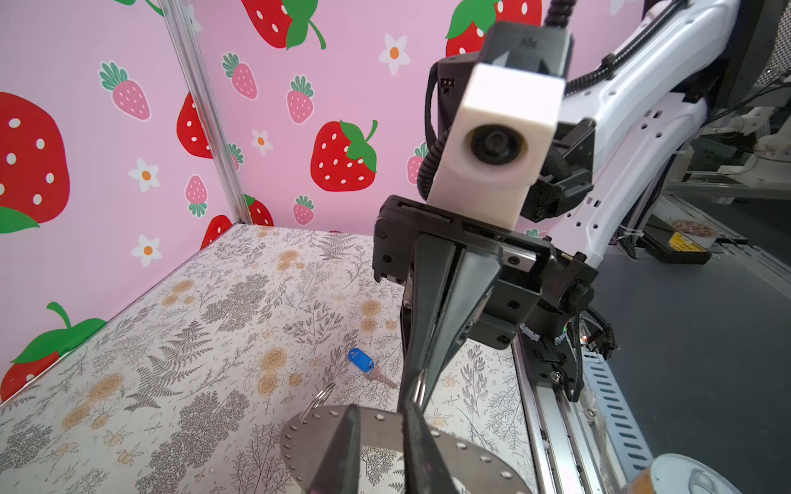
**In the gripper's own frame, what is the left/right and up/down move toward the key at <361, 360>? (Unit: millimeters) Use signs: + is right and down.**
[-30, 234]

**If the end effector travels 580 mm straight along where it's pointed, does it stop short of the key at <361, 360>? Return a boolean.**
False

